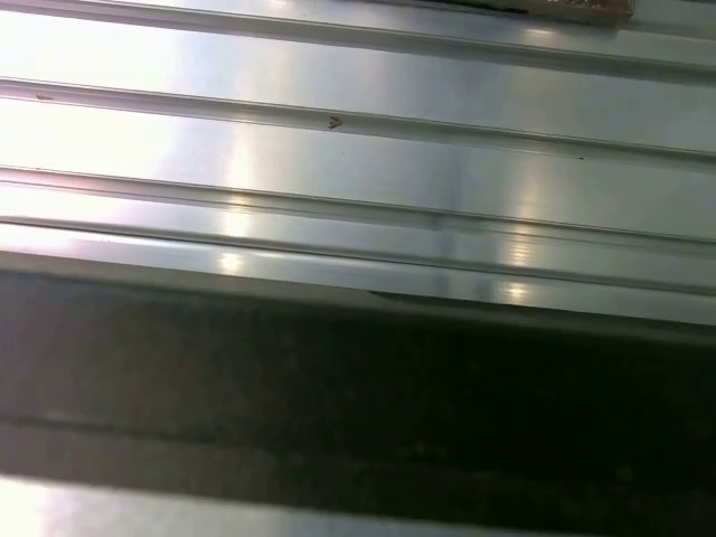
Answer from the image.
| camera-to-ribbed metal table at (336,169) distance | 207 mm |
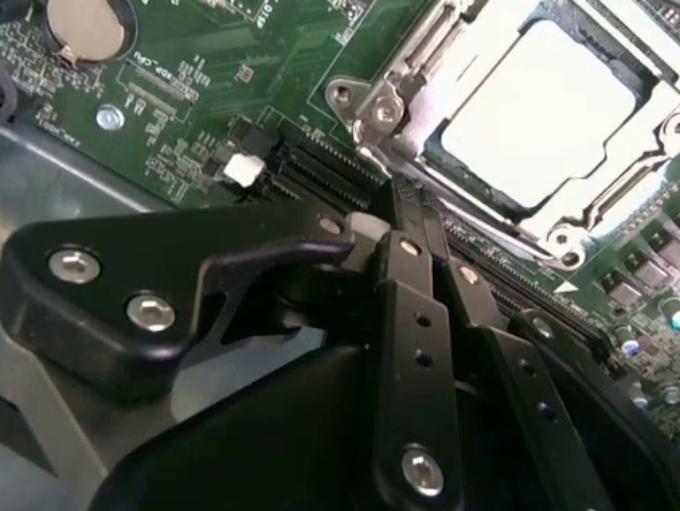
| camera-to-cpu cover at (414,61) distance | 139 mm |
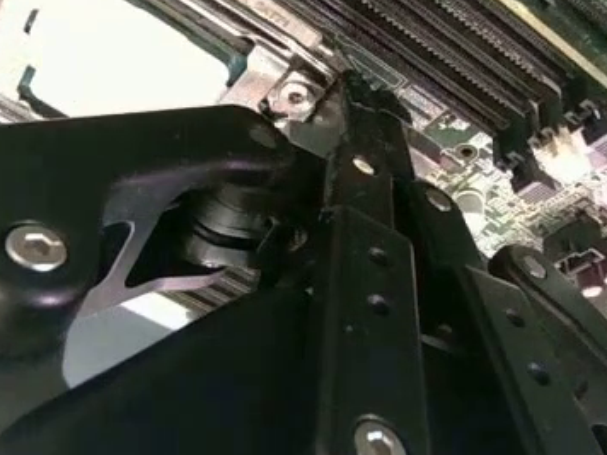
| camera-to-cpu at (118,50) distance | 152 mm |
